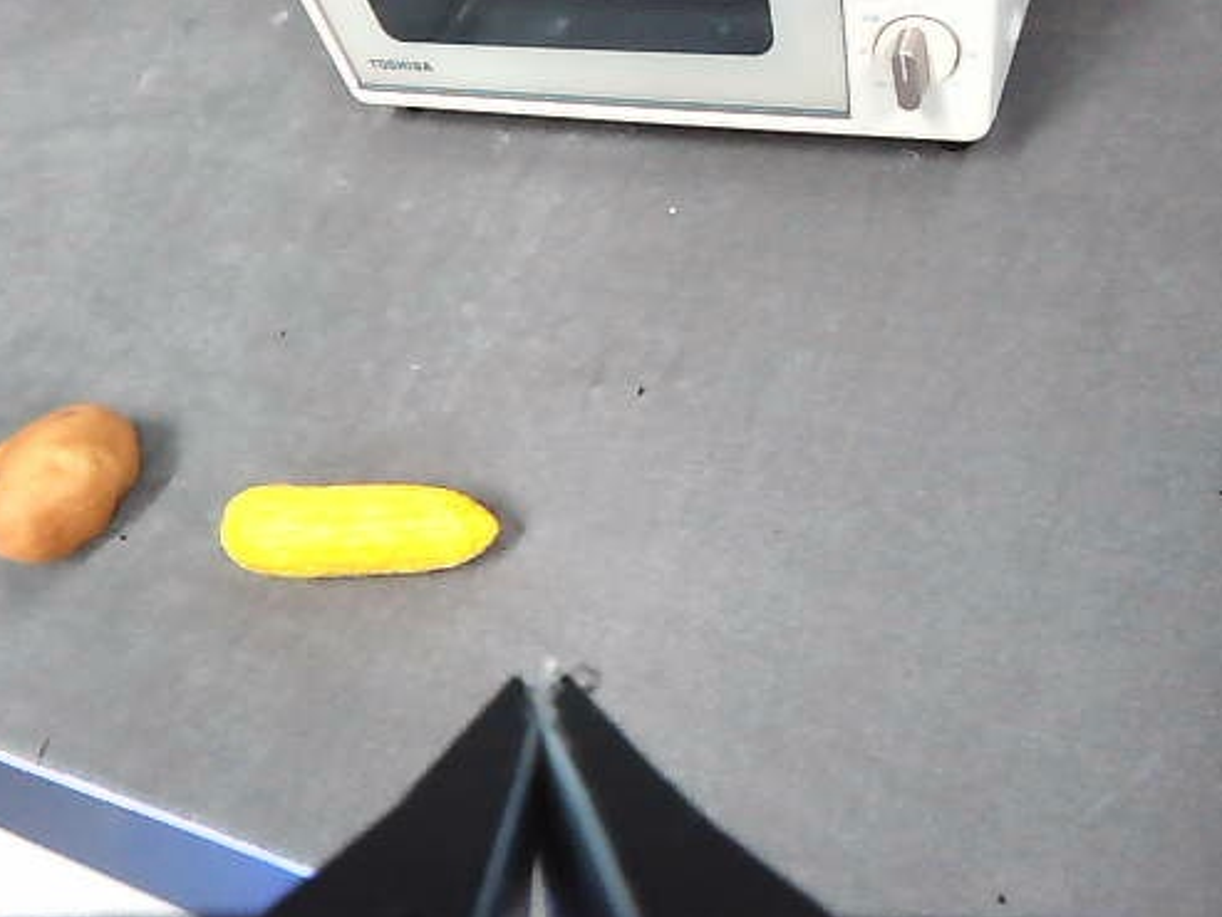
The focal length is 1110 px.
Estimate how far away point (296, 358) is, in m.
0.61
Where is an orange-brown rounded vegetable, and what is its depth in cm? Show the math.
Position in the image: (48, 489)
Opposite edges: (19, 433), (89, 538)
Span in pixels = sqrt((89 - 19)**2 + (538 - 433)**2) = 126 px
True span ~ 6.3 cm
Depth = focal length * true span / span in pixels = 1110 * 6.3 / 126 = 55.5 cm
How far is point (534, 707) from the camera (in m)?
0.12
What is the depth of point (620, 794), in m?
0.10
